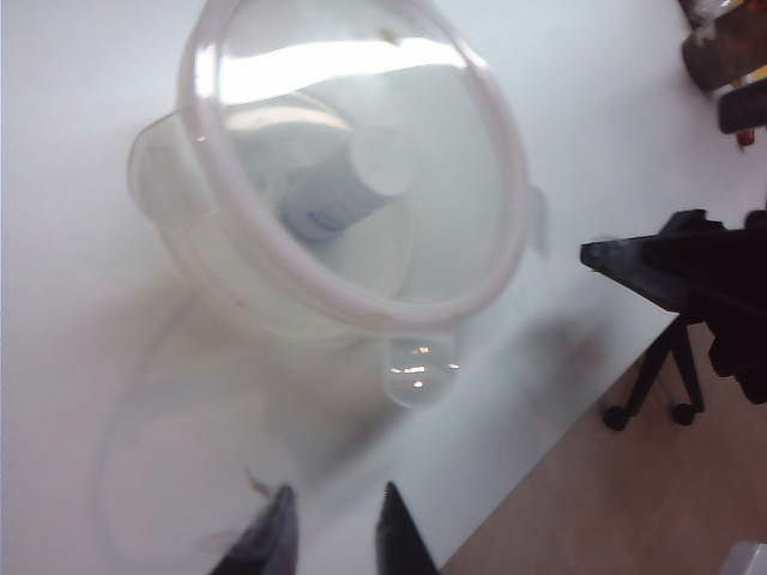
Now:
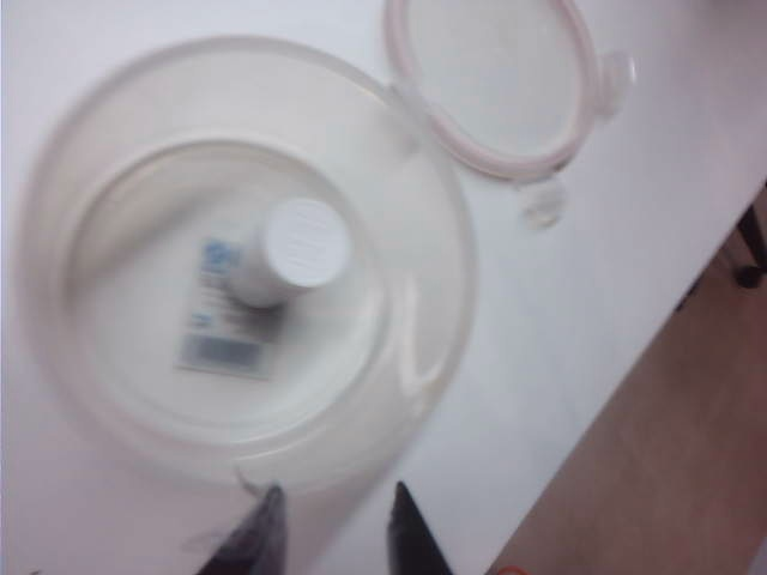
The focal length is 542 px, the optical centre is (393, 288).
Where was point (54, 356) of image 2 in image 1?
[262, 176]
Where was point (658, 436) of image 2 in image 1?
[597, 553]
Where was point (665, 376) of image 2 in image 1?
[607, 493]
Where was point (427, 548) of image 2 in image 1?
on the gripper
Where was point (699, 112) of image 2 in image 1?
[686, 188]
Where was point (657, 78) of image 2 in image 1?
[659, 155]
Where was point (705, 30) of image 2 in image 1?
[691, 136]
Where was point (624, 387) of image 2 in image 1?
[570, 496]
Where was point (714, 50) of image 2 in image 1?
[697, 151]
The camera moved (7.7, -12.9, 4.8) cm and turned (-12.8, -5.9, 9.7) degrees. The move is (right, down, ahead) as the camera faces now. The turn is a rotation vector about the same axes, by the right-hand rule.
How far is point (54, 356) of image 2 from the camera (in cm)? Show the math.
In image 1: (262, 176)
Lens distortion: small
Without the rotation = (262, 176) rotated by (12.8, 5.9, -9.7) degrees = (285, 67)
Shift in y = 67 − 356 = -289 px
Pixels from centre = 67 − 288 = -221 px
Depth = (focal length × move down − pixels from centre × move ahead) ÷ shift = (542 × (-12.9) − (-221) × 4.8) ÷ (-289) = (-6991.8 − (-1060.8)) ÷ (-289) = -5931 ÷ (-289) = 20.5 cm
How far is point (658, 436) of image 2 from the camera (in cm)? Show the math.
In image 1: (597, 553)
Lens distortion: small
Without the rotation = (597, 553) rotated by (12.8, 5.9, -9.7) degrees = (677, 384)
Shift in y = 384 − 436 = -52 px
Pixels from centre = 384 − 288 = 96 px
Depth = (focal length × move down − pixels from centre × move ahead) ÷ shift = (542 × (-12.9) − 96 × 4.8) ÷ (-52) = (-6991.8 − 460.8) ÷ (-52) = -7452.6 ÷ (-52) = 143.3 cm
